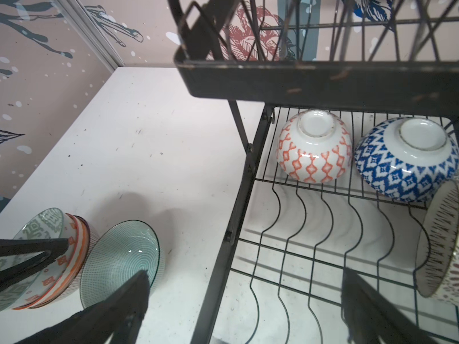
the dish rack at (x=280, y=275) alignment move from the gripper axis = Right: 5 cm; down: 15 cm
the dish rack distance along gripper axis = 11 cm
